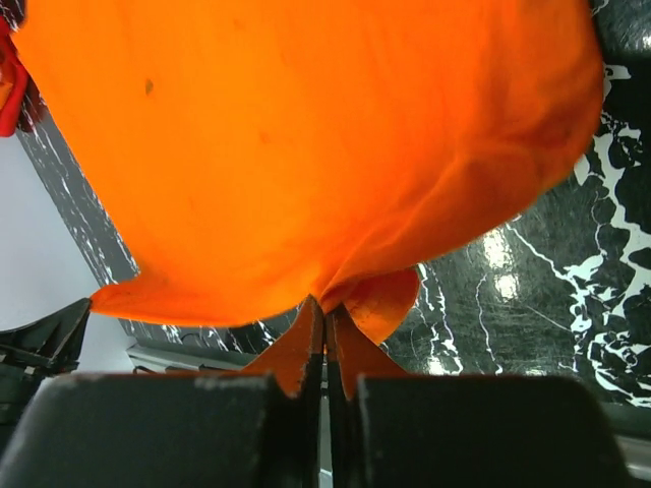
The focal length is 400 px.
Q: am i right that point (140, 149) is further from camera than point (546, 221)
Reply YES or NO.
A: YES
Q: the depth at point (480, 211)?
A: The range from the camera to point (480, 211) is 18.4 centimeters.
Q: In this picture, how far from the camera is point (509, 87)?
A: The depth of point (509, 87) is 17.9 centimeters.
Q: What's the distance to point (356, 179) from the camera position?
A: From where the picture was taken, point (356, 179) is about 26.3 centimeters away.
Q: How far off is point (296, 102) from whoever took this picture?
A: The camera sees point (296, 102) at a depth of 26.8 centimeters.
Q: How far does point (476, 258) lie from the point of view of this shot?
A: Point (476, 258) sits 24.4 centimeters from the camera.
